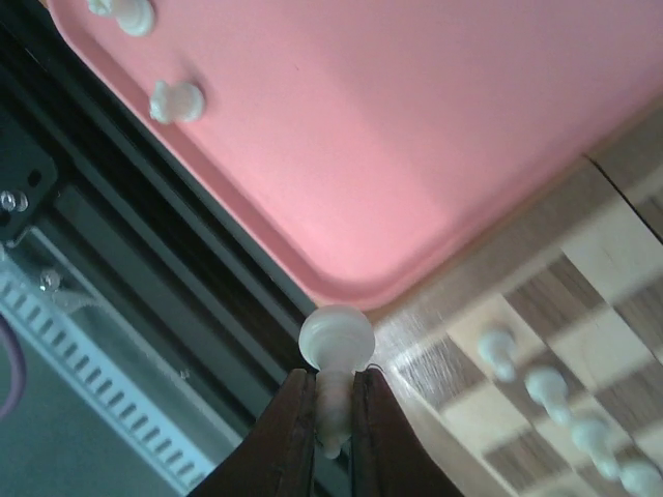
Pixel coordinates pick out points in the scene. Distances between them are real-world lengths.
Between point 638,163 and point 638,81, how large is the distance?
35 mm

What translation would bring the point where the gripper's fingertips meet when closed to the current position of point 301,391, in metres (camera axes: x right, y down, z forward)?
(-0.007, -0.006, -0.018)

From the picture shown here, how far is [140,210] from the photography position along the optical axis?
0.225 meters

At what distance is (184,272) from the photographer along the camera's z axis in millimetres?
227

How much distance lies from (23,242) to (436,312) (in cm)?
24.0

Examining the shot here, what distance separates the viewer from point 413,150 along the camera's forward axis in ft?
0.600

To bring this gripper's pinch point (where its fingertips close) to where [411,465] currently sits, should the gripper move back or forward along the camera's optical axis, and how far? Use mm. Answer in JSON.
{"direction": "back", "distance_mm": 40}

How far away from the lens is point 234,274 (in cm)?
24.4

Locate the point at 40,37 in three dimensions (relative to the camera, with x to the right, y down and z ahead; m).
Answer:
(-0.162, -0.117, 0.224)

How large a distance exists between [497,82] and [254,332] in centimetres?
17.8

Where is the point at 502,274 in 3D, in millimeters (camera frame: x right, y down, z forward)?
(72, 11, 170)

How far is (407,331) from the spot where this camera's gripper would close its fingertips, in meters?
0.097

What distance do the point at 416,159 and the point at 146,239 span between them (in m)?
0.152

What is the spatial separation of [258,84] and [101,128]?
111mm

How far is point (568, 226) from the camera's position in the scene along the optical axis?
0.525 feet

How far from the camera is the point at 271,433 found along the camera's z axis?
0.205 ft

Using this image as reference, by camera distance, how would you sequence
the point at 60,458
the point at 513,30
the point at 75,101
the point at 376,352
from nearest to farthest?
the point at 513,30 < the point at 376,352 < the point at 75,101 < the point at 60,458

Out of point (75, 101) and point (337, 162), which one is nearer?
point (337, 162)

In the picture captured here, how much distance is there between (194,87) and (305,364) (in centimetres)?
16.4

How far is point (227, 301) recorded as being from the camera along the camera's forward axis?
23.3 cm

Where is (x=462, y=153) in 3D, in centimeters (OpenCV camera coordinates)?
(5.8, -4.2, 18.0)

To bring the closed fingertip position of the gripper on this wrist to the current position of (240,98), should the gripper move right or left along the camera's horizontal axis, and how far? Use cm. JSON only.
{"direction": "left", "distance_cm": 4.4}

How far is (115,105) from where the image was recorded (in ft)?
0.747

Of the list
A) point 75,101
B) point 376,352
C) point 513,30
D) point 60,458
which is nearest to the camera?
point 513,30

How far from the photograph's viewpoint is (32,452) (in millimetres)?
289

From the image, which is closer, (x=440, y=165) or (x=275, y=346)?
(x=440, y=165)
